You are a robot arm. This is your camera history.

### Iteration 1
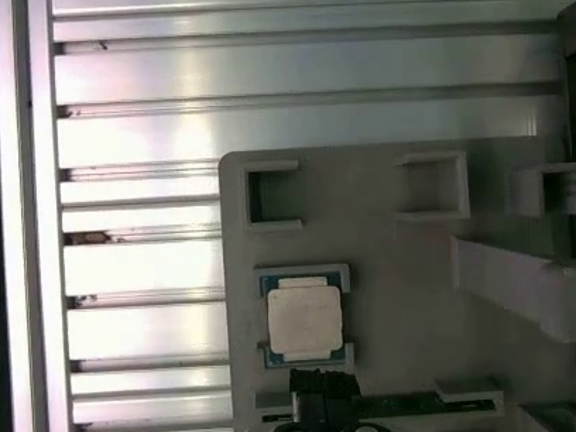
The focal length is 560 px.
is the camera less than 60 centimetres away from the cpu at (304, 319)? Yes

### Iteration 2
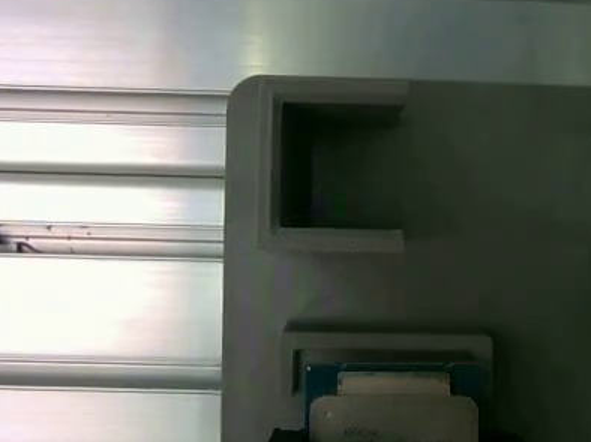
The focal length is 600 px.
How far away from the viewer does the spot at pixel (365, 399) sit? About 14.3 centimetres

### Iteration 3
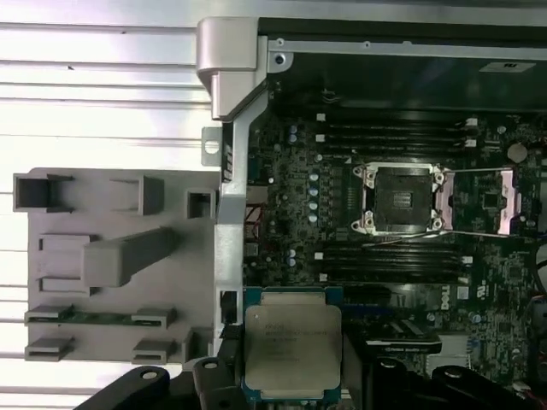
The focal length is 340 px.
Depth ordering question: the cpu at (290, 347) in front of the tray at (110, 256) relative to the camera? Yes
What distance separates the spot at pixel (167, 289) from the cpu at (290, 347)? About 24.8 centimetres

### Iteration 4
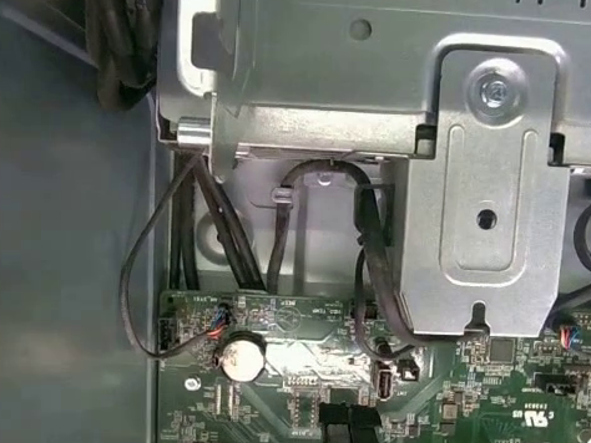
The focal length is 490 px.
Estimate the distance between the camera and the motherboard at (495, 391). About 23.3 centimetres
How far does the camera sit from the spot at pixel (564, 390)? About 22.9 centimetres
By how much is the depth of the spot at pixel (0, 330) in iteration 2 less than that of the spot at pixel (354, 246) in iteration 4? 5.8 centimetres
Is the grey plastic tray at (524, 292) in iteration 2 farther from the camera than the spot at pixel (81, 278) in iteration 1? No

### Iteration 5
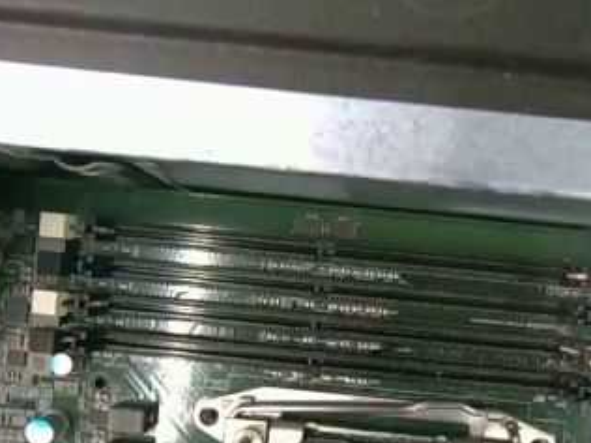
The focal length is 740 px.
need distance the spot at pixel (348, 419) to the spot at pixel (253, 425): About 2.7 centimetres
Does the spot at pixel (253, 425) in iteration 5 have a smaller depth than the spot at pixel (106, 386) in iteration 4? No

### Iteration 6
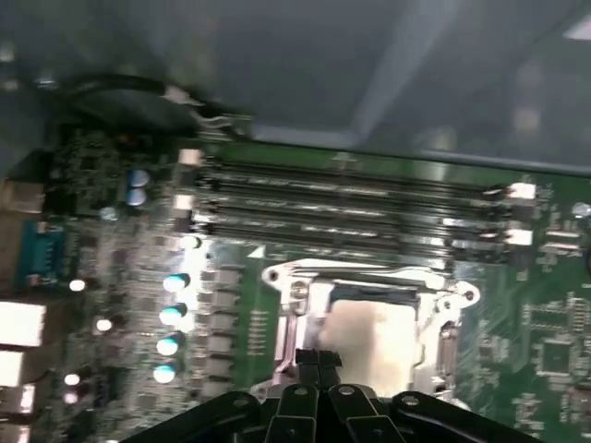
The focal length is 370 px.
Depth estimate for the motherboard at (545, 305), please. About 17.9 centimetres
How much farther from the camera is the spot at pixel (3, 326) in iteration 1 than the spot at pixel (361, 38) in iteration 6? 107.0 centimetres
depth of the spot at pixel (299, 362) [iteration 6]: About 15.6 centimetres
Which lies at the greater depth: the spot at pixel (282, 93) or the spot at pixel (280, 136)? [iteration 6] The spot at pixel (280, 136)
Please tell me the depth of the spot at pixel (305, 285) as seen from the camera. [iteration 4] About 24.5 centimetres
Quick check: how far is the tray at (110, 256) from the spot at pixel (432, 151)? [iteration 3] About 31.1 centimetres
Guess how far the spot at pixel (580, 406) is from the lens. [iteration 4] About 23.3 centimetres
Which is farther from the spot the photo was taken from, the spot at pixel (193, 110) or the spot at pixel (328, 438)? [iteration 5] The spot at pixel (328, 438)
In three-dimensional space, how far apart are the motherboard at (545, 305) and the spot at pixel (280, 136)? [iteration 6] About 15.5 centimetres
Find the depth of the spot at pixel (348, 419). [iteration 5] About 20.7 centimetres
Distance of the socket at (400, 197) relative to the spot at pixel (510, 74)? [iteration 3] About 14.3 centimetres
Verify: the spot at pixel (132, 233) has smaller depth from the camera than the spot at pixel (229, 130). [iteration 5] No
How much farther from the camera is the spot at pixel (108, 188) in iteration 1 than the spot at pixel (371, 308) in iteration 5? 13.7 centimetres
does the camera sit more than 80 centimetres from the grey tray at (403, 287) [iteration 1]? No
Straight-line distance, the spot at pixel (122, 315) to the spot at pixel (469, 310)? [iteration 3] About 36.8 centimetres
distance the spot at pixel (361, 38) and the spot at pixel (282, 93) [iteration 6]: About 4.7 centimetres
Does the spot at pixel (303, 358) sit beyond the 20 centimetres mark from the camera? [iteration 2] No
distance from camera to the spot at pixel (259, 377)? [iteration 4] About 23.5 centimetres
